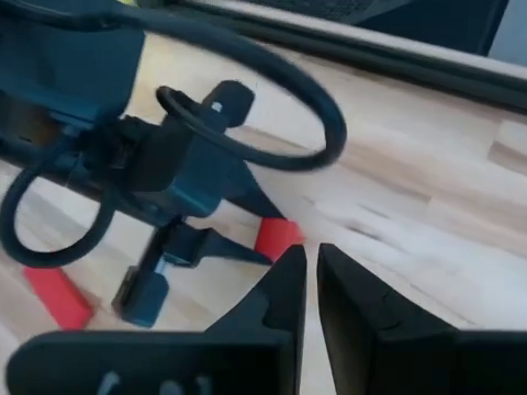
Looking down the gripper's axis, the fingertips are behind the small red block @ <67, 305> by 19.6 centimetres.
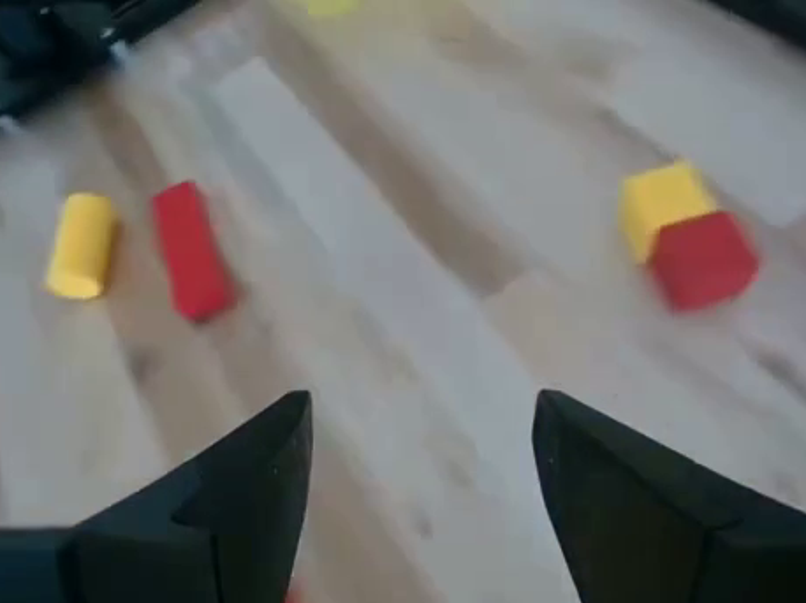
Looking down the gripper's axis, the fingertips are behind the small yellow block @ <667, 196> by 17.0 centimetres.
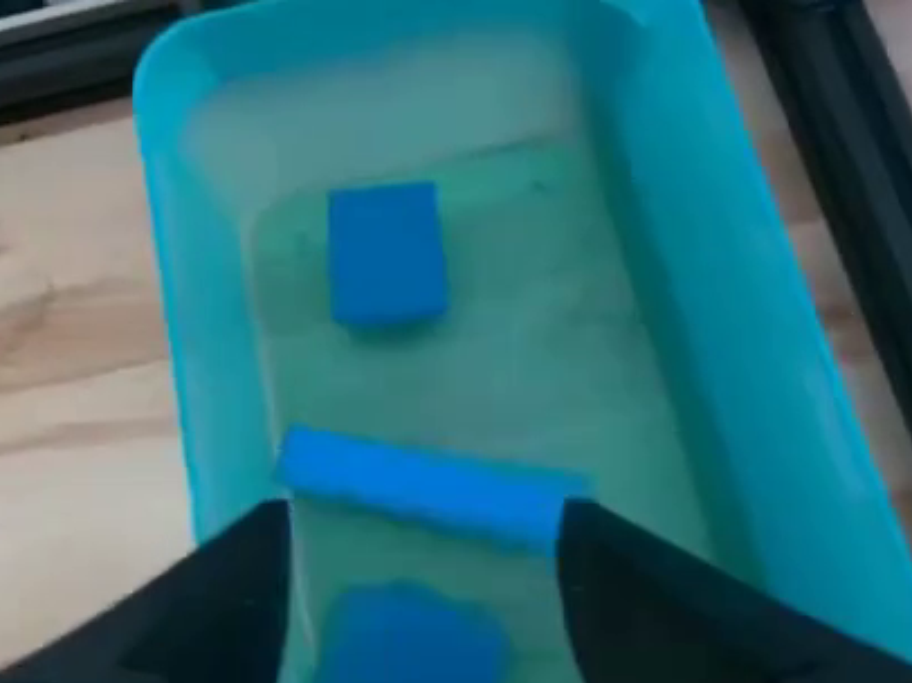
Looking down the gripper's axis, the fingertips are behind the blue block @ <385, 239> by 12.4 centimetres.
